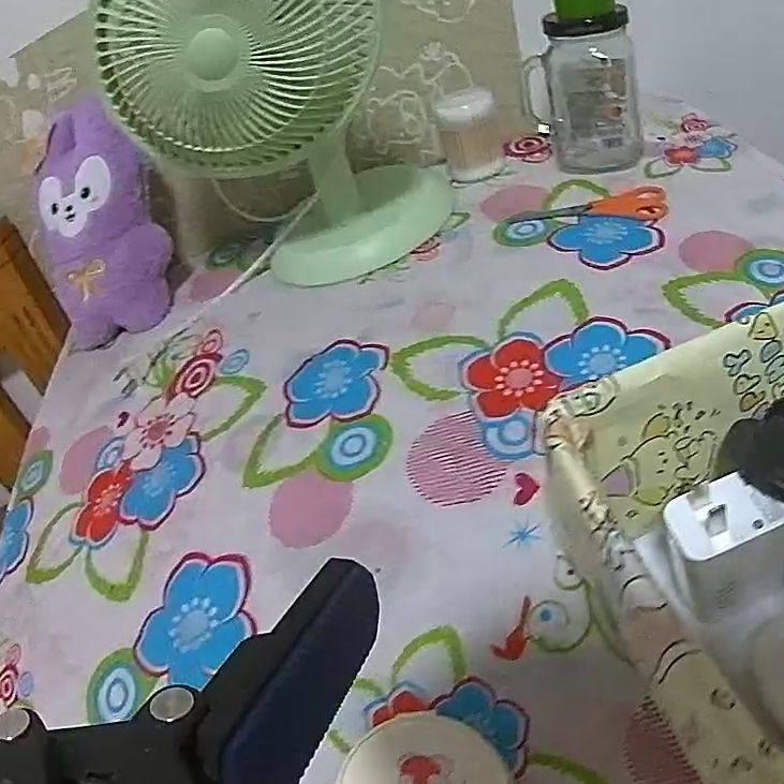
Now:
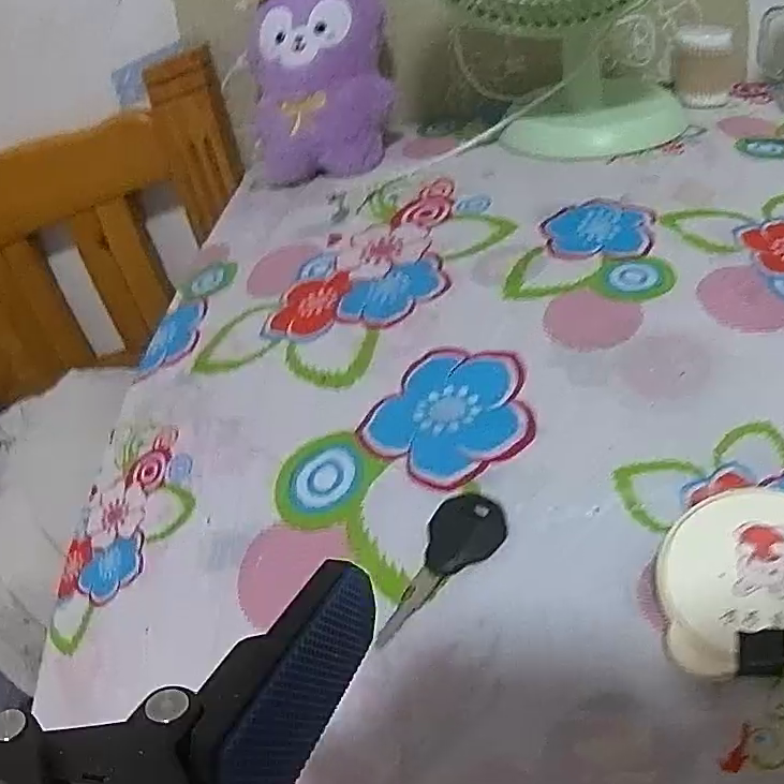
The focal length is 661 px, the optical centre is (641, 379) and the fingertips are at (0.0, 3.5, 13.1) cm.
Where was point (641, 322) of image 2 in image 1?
[350, 507]
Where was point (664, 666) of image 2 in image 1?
out of view
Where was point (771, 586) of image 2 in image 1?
out of view
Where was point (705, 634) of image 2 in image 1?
out of view
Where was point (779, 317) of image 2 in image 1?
[484, 482]
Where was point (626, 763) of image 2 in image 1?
out of view
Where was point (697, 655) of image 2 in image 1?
out of view
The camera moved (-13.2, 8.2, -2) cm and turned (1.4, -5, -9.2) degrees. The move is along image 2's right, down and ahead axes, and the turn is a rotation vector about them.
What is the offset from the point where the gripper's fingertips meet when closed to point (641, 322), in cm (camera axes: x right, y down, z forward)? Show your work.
In image 1: (350, 507)
Lens distortion: too large to triangulate
Estimated depth ≈ 34.7 cm
Right of the camera = (x - centre x) * depth / focal length = (641 - 641) * 34.7 / 661 = 0.0 cm
Down from the camera = (y - centre y) * depth / focal length = (322 - 379) * 34.7 / 661 = -3.0 cm
Offset = (right, down, depth) - fingertips = (0.0, -3.0, 34.7) - (0.0, 3.5, 13.1) = (0.0, -6.5, 21.6) cm
Is that point where the fingertips would close? no
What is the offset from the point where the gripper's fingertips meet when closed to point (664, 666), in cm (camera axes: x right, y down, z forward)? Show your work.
In image 1: out of view, so can't triangulate
Estimated depth ≈ 20.7 cm
Right of the camera ≈ 0.8 cm
Down from the camera ≈ 9.6 cm
Offset = (right, down, depth) - fingertips = (0.8, 9.6, 20.7) - (0.0, 3.5, 13.1) = (0.8, 6.1, 7.6) cm
Is that point where the fingertips would close? no
